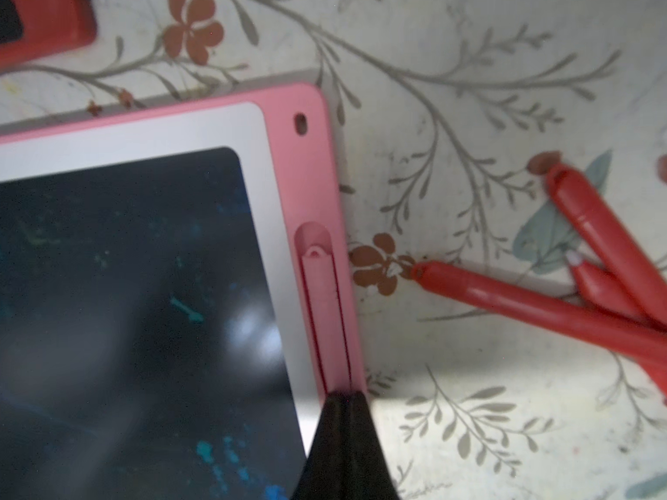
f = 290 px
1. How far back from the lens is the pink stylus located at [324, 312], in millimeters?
88
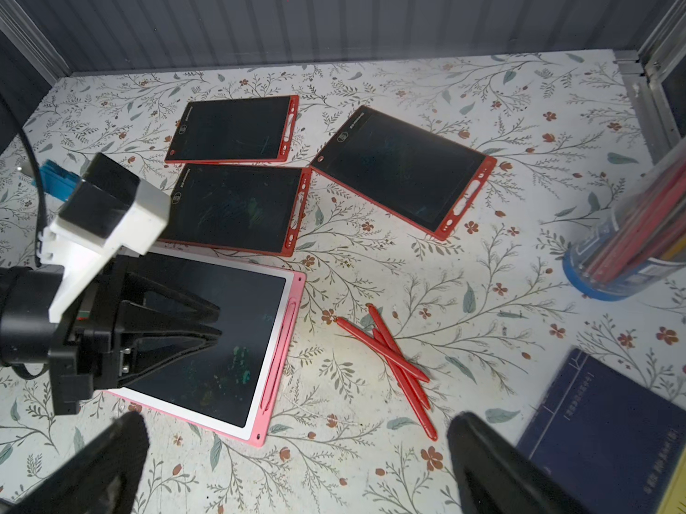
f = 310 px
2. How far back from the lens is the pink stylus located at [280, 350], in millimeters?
356
